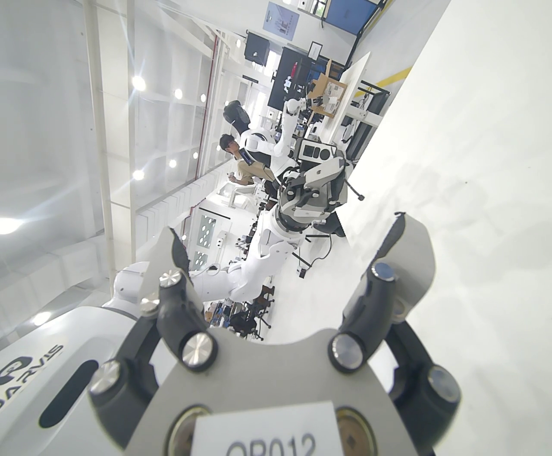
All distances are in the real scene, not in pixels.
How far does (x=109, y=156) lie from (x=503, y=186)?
435.8cm

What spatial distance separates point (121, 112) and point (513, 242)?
13.471 feet

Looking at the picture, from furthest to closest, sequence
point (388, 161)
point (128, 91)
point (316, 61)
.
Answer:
point (316, 61)
point (128, 91)
point (388, 161)

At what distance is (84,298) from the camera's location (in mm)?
3690

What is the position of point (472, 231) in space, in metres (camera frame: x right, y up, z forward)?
(0.187, -0.017, 0.196)

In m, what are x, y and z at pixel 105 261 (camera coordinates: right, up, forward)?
(-3.737, -0.969, 3.914)

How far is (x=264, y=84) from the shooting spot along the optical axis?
4643mm

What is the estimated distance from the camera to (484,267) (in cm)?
17.5

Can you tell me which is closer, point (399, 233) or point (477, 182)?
point (399, 233)

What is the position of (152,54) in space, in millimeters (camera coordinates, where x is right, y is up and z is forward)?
(-2246, 2630, 3154)

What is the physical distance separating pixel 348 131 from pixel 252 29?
314.8 centimetres

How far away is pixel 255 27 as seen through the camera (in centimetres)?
338.1

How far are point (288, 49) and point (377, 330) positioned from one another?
14.410 feet

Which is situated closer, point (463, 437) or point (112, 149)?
point (463, 437)

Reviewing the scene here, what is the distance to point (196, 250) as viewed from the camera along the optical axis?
534.2 cm

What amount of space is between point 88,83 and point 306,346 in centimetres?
417.9

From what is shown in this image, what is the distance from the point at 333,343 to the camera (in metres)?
0.06

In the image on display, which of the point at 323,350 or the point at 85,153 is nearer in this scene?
the point at 323,350

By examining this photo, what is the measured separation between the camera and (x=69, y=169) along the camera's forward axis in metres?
2.80

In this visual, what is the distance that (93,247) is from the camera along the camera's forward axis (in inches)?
140.27

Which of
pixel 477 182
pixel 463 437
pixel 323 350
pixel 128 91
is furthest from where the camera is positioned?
pixel 128 91

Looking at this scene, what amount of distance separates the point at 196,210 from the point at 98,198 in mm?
1982

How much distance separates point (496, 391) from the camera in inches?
5.41
